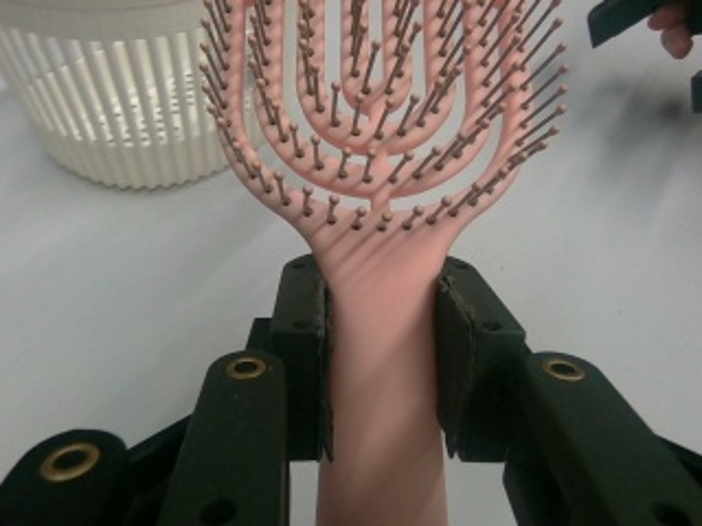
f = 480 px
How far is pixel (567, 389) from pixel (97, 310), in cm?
In the real scene, pixel (567, 389) and pixel (97, 310) are separated by 19.2 cm, point to point.
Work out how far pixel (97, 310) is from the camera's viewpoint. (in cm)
From the viewpoint of this photo, pixel (97, 310) is 20.0 cm away.
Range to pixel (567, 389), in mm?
The estimated depth of pixel (567, 389) from the camera is 68 mm.
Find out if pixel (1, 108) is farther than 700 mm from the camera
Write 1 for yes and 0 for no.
0
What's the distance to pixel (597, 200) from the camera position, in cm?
In camera coordinates, pixel (597, 200) has a depth of 28.5 cm.
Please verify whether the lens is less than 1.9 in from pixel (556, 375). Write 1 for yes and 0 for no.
0
